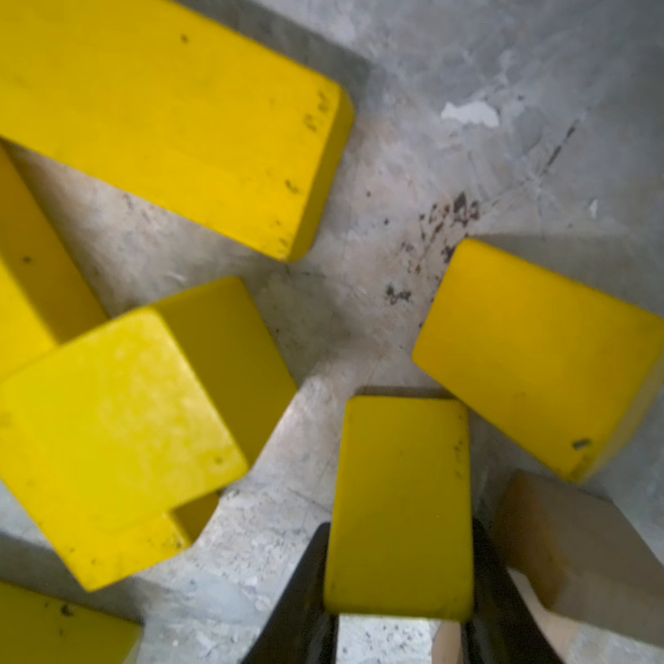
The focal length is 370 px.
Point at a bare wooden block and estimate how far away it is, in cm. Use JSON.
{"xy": [565, 535], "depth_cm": 7.6}
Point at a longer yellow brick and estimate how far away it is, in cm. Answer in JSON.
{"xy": [129, 88], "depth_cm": 6.0}
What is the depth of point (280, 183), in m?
0.06
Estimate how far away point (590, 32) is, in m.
0.07
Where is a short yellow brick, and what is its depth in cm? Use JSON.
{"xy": [399, 551], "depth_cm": 7.1}
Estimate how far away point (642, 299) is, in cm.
8.5
